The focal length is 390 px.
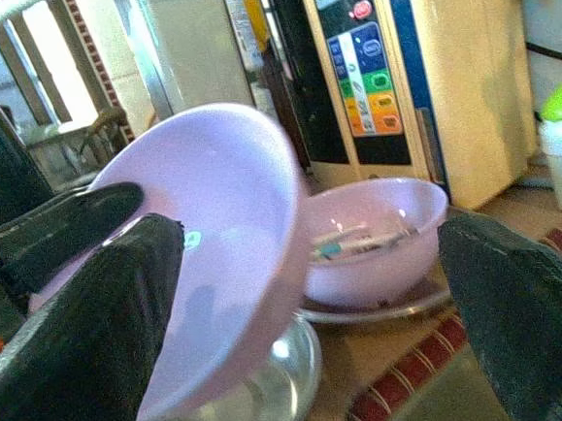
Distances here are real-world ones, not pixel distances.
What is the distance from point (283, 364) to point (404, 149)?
22.1 cm

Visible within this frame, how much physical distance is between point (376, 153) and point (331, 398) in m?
0.240

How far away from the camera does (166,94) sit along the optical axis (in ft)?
1.331

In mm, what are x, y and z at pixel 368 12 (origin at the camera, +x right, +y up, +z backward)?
(74, 169, -325)

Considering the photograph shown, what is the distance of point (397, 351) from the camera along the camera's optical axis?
250mm

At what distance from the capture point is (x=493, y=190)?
0.350 meters

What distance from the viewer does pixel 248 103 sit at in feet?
1.433

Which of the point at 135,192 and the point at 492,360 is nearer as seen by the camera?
the point at 492,360

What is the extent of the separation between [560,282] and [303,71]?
0.408 m

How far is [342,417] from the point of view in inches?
8.57

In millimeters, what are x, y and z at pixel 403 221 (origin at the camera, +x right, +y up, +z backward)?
(101, -9, -321)

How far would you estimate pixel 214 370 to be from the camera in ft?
0.395

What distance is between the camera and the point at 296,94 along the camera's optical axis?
0.464 m

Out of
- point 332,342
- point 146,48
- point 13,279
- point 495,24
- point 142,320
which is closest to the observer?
point 142,320

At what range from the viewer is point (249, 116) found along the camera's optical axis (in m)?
0.175

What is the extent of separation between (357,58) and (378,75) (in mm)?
28

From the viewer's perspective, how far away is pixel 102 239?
21.1 centimetres

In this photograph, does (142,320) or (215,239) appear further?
(215,239)

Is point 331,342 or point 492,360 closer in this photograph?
point 492,360

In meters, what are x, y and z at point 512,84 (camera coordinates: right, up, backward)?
(0.212, 0.115, -0.351)

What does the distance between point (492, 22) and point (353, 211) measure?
199 mm

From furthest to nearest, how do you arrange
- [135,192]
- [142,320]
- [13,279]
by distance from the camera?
1. [135,192]
2. [13,279]
3. [142,320]

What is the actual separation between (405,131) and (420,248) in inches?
5.44
